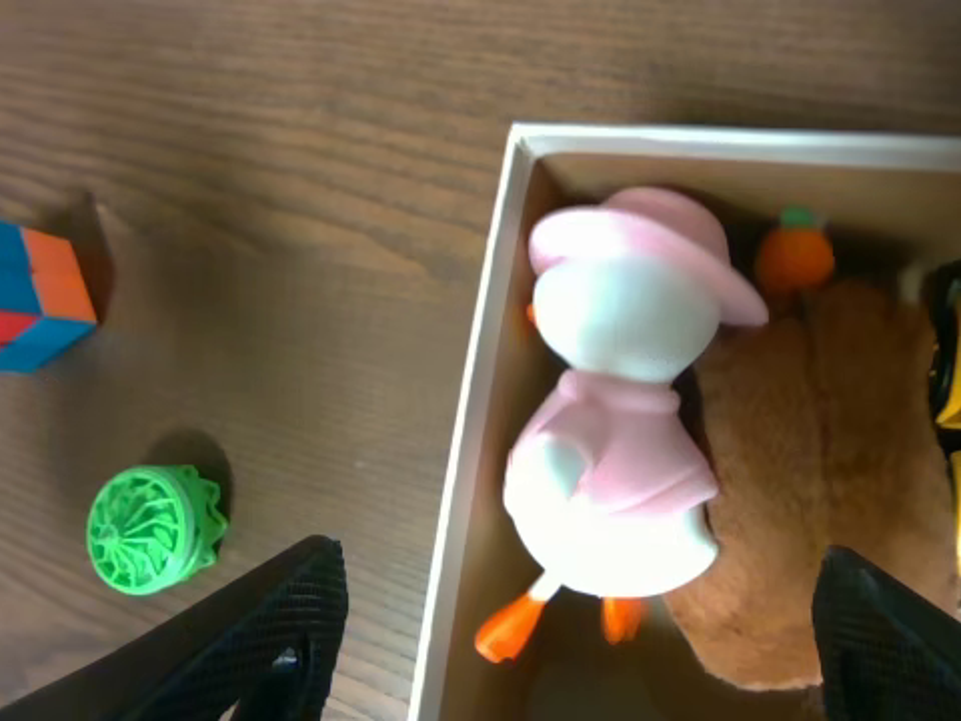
Prompt: Estimate how far the brown plush toy at pixel [827, 459] sits to the left or right of the gripper tips.
Response: Right by 59 millimeters.

Prompt: how far sideways is the colourful cube at pixel [13, 303] from the tool tip
Response: Left by 236 millimeters.

